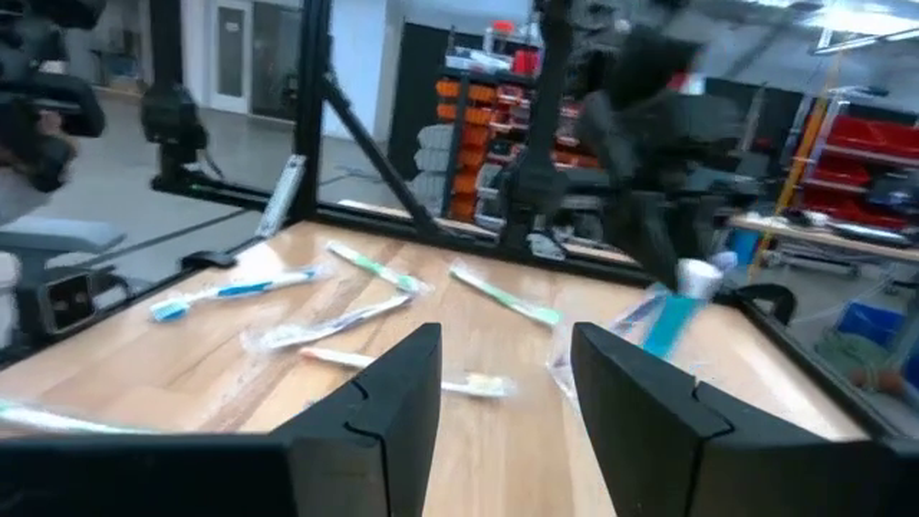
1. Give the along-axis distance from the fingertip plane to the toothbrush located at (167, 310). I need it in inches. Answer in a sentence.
Projected onto the approach axis, the distance from the fingertips to the toothbrush located at (167, 310) comes to 11.4 in.
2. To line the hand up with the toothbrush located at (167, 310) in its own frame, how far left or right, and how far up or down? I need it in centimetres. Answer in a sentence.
The sideways and vertical offset from the gripper's axis to the toothbrush located at (167, 310) is 28.6 cm left and 13.9 cm down.
